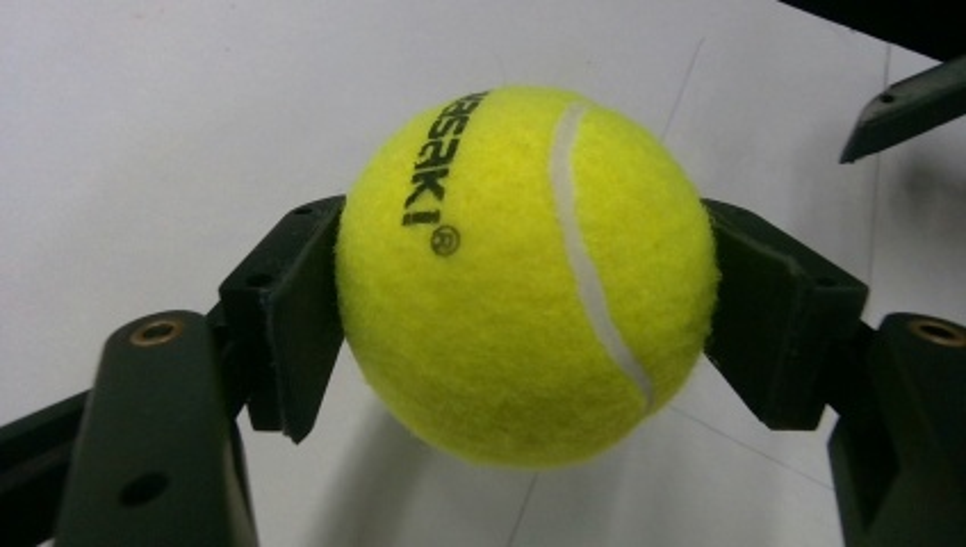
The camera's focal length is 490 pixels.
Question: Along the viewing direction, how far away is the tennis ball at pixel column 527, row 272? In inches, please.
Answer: ~2.8 in

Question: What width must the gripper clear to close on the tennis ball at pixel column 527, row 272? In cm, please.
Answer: ~6.5 cm

